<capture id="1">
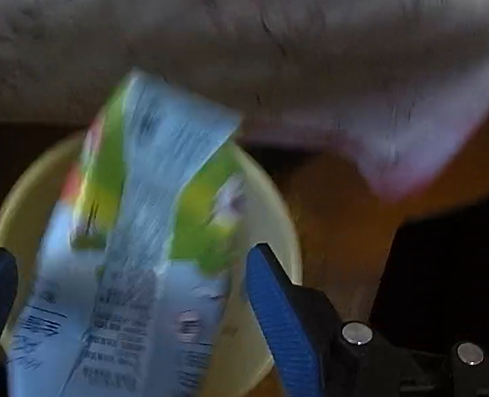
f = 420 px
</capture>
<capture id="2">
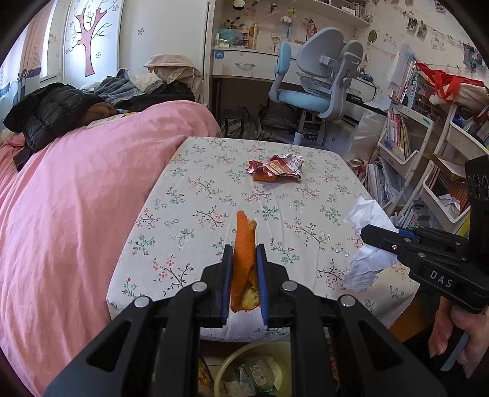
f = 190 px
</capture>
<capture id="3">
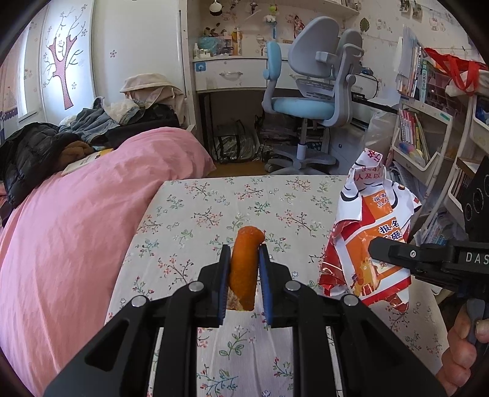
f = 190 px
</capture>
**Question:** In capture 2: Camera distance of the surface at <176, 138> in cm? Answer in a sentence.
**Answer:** The surface at <176, 138> sits 49.0cm from the camera.

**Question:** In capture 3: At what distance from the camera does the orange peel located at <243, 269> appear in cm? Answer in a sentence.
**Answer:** From the lens, the orange peel located at <243, 269> is about 10.1cm away.

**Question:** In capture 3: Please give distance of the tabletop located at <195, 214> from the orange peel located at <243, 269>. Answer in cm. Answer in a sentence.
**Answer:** Measured in 3D, the distance from the tabletop located at <195, 214> to the orange peel located at <243, 269> is 25.9cm.

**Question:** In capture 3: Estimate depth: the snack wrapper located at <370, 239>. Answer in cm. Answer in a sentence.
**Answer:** The image puts the snack wrapper located at <370, 239> at a depth of 12.9cm.

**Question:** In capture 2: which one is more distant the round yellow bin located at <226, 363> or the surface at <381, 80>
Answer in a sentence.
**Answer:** Depth comparison of the round yellow bin located at <226, 363> and the surface at <381, 80>: the farther is the surface at <381, 80>.

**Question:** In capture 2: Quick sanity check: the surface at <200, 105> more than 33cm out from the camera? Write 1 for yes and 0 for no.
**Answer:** 1

